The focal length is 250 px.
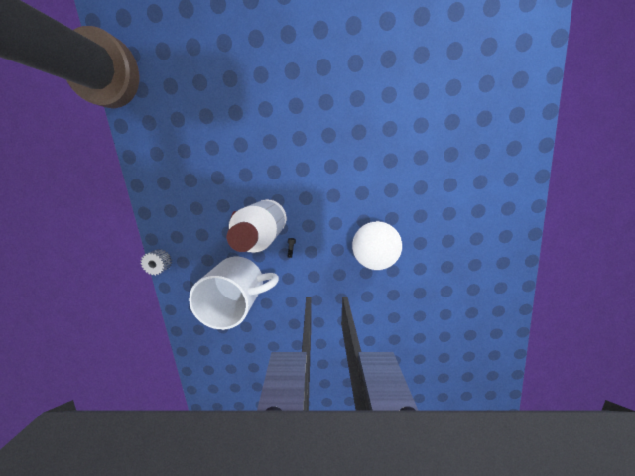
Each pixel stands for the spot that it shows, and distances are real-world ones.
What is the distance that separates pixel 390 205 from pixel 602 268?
1649 millimetres

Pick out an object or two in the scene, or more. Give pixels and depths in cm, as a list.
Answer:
- bolt (291, 246): 37.7 cm
- gear (158, 265): 38.1 cm
- ball (377, 245): 31.5 cm
- bottle (256, 226): 27.2 cm
- mug (226, 297): 40.8 cm

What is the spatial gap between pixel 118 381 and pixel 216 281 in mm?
1819

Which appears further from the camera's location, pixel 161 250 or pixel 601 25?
pixel 601 25

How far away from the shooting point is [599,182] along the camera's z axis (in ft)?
3.857

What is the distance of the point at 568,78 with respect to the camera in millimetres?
1075

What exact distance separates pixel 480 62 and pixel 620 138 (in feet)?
4.709

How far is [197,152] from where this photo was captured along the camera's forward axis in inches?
14.09

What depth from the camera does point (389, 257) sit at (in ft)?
1.047

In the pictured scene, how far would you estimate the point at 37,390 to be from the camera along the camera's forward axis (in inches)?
63.94

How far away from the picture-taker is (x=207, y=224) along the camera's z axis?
384mm

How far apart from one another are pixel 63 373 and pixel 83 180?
1267 millimetres

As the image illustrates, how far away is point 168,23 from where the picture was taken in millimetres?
319

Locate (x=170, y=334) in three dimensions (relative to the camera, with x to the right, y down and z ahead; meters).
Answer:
(-0.259, 0.170, 0.437)

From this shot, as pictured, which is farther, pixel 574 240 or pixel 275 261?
pixel 574 240

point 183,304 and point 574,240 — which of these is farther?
point 574,240

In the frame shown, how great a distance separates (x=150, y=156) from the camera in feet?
1.187

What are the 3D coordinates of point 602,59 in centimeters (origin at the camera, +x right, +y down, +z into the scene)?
(120.9, -75.5, 105.3)
